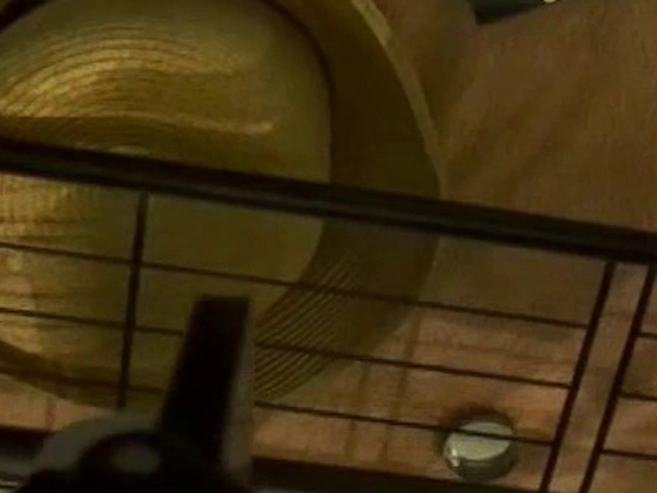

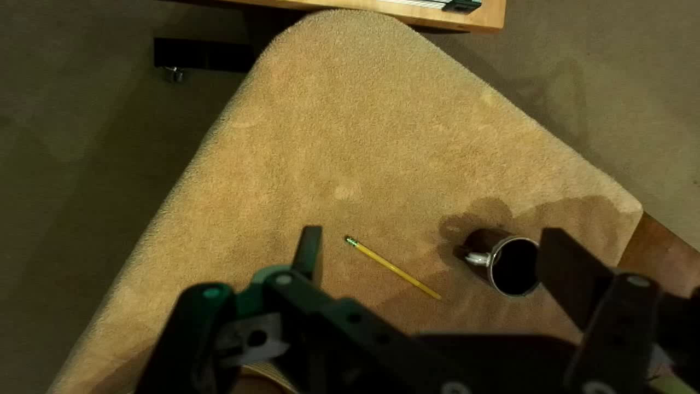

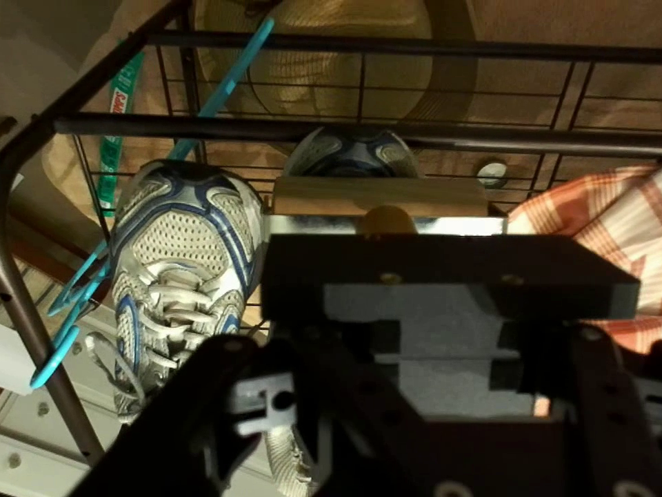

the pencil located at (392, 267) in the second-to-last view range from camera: 50.8 centimeters
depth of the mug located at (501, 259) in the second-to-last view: 49.0 centimeters
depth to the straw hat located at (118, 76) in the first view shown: 46.9 centimeters
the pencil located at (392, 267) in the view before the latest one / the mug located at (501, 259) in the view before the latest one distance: 13.3 centimeters
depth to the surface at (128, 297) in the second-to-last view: 45.4 centimeters
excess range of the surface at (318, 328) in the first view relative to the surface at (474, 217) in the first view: 10.5 centimeters
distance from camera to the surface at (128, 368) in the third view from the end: 51.4 centimeters
